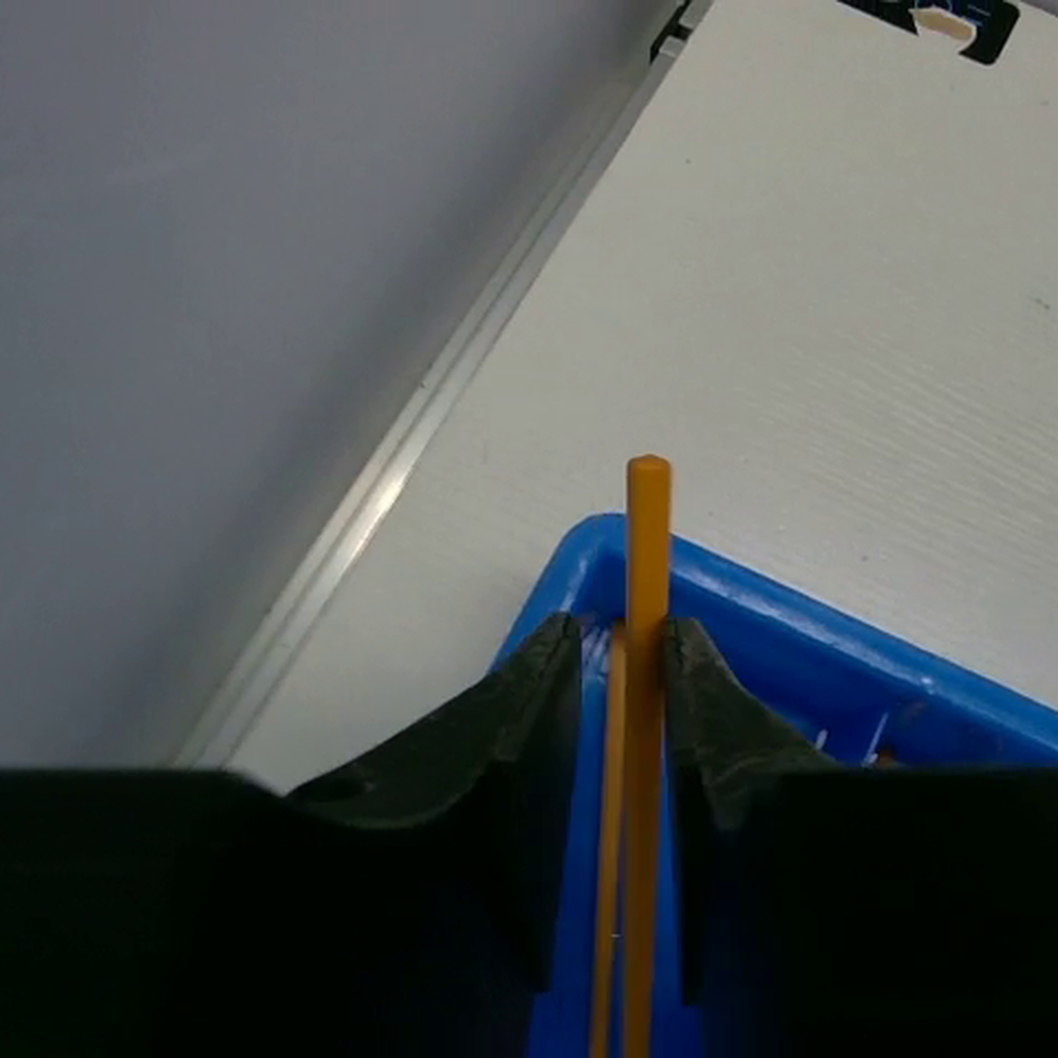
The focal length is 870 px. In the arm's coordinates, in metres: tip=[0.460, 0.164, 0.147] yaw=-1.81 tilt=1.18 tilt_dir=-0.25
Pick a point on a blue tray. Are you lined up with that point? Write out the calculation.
Blue tray: pixel (851, 684)
Going straight down, the gripper lands at: (620, 634)
Offset right in the image ≈ 0.058 m
Offset up in the image ≈ 0.002 m
Image right, in the arm's axes = (cos(yaw), sin(yaw)) = (cos(-1.81), sin(-1.81)) = (-0.237, -0.972)
Image up, in the arm's axes = (-sin(yaw), cos(yaw)) = (0.972, -0.237)
Move = offset right × image right + offset up × image up = 0.058 × (-0.237, -0.972) + 0.002 × (0.972, -0.237) = (-0.012, -0.057) m
Goal = tip + move = (0.460, 0.164) + (-0.012, -0.057) = (0.448, 0.107) m
Length of the move = √((-0.012)² + (-0.057)²) = 0.058 m
Lined up (within 0.02 m)? 0.058 ≥ 0.02, so no
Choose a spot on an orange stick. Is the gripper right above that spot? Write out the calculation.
Orange stick: pixel (651, 474)
Going straight down, the gripper lands at: (620, 634)
Offset right in the image ≈ 0.004 m
Offset up in the image ≈ 0.016 m
Image right, in the arm's axes = (cos(yaw), sin(yaw)) = (cos(-1.81), sin(-1.81)) = (-0.237, -0.972)
Image up, in the arm's axes = (-sin(yaw), cos(yaw)) = (0.972, -0.237)
Move = offset right × image right + offset up × image up = 0.004 × (-0.237, -0.972) + 0.016 × (0.972, -0.237) = (0.015, -0.008) m
Goal = tip + move = (0.460, 0.164) + (0.015, -0.008) = (0.475, 0.156) m
Length of the move = √(0.015² + (-0.008)²) = 0.017 m
Lined up (within 0.02 m)? 0.017 < 0.02, so yes
